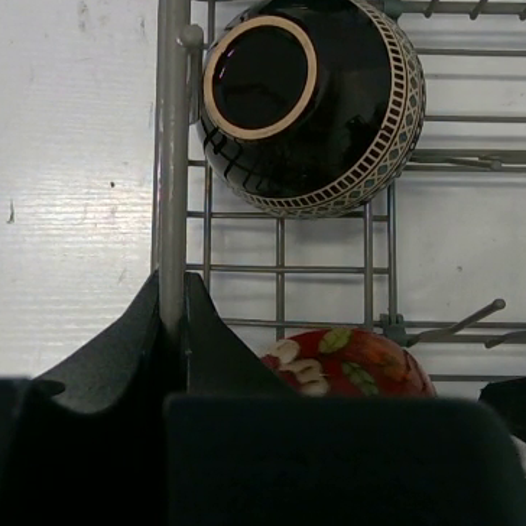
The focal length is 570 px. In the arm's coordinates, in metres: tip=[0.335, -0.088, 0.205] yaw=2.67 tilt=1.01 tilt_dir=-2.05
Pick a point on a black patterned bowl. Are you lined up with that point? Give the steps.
Black patterned bowl: at (314, 110)
Going straight down, the gripper lands at: (189, 288)
Gap right in the image ≈ 0.050 m
Gap up in the image ≈ 0.071 m
Image right, in the arm's axes = (cos(yaw), sin(yaw)) = (cos(2.67), sin(2.67)) = (-0.891, 0.454)
Image up, in the arm's axes = (-sin(yaw), cos(yaw)) = (-0.454, -0.891)
Move = gap right * image right + gap up * image up = 0.050 * (-0.891, 0.454) + 0.071 * (-0.454, -0.891) = (-0.077, -0.041) m
Target = tip + move = (0.335, -0.088) + (-0.077, -0.041) = (0.258, -0.129) m
Distance to move = sqrt((-0.077)^2 + (-0.041)^2) = 0.087 m
Lined up (within 0.02 m)? 0.087 >= 0.02, so no
